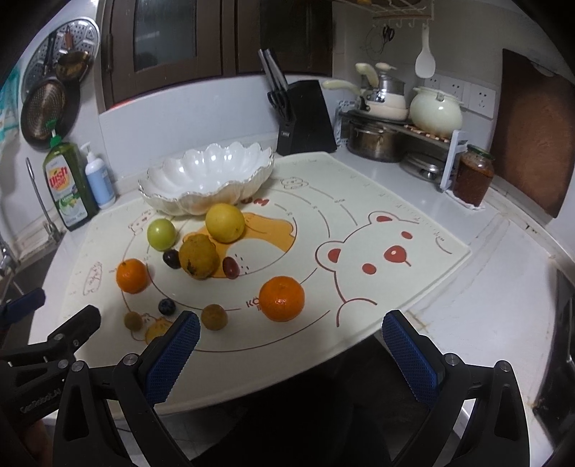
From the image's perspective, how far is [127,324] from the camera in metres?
0.190

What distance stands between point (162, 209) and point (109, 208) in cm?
27.9

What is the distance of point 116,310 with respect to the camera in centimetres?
21.6

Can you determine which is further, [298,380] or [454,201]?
[454,201]

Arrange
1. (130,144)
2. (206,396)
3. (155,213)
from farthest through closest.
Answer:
(130,144) → (155,213) → (206,396)

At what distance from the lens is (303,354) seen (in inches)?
7.49

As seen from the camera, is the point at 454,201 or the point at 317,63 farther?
the point at 317,63

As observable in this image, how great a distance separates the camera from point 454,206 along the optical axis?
0.416 meters

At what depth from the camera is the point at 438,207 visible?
40.6 cm

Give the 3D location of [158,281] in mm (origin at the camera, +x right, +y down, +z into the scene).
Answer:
(-176, 46, 256)

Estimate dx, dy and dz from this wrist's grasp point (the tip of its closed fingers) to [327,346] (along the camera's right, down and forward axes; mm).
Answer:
(34, 58, 67)

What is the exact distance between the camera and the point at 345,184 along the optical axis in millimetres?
460

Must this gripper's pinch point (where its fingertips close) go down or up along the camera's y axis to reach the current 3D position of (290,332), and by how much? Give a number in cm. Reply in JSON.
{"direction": "down", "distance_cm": 4.8}

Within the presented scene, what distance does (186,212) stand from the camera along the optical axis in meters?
0.341

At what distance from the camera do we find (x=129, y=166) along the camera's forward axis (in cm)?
46.5

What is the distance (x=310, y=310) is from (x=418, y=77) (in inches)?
30.91

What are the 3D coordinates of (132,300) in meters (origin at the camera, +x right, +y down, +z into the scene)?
(-0.207, 0.070, 0.230)

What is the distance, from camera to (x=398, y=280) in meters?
0.255

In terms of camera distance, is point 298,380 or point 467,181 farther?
point 467,181

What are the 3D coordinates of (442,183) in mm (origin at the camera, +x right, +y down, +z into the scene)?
(373, -157, 437)

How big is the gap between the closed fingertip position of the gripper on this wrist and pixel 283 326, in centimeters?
9.6

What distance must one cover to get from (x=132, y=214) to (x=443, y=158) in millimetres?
872

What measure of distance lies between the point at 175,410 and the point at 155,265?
0.206m

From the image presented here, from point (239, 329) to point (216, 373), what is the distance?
5.2 cm

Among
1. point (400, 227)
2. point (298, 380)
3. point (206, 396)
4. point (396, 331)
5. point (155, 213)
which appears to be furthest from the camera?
point (155, 213)

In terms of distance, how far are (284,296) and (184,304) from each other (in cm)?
12.3

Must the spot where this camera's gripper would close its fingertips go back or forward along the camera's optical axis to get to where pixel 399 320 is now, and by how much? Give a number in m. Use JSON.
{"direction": "back", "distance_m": 0.038}
